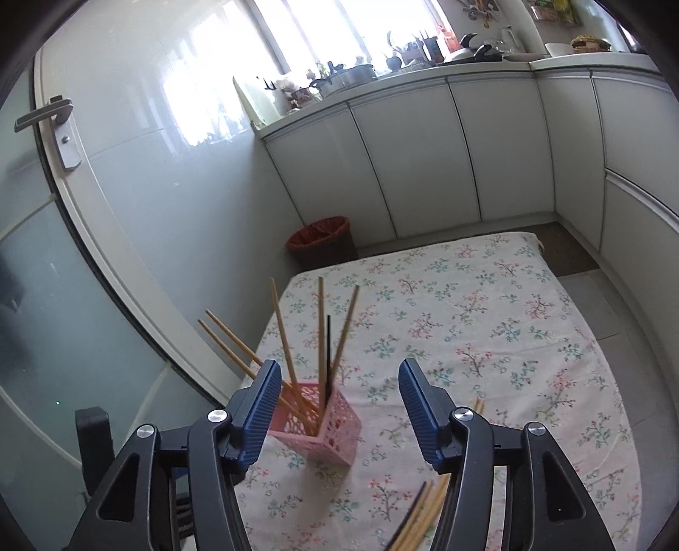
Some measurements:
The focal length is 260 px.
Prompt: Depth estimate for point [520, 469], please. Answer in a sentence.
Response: The range from the camera to point [520, 469] is 51 mm.

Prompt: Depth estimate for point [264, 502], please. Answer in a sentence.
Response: The range from the camera to point [264, 502] is 264 mm.

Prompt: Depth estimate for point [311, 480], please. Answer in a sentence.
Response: The range from the camera to point [311, 480] is 278 mm.

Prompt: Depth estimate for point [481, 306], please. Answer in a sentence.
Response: The range from the camera to point [481, 306] is 393 mm.

